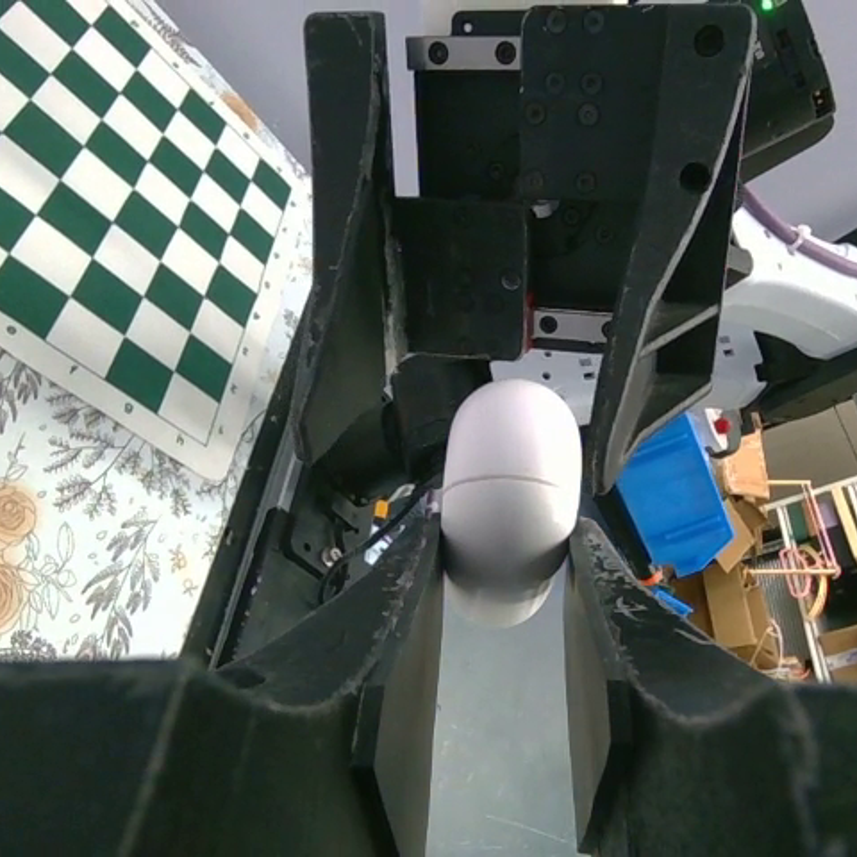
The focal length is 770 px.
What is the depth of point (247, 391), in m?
0.545
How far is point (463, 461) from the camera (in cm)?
12.9
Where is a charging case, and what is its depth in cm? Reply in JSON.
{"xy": [511, 482], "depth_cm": 12.5}
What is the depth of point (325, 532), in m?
0.546
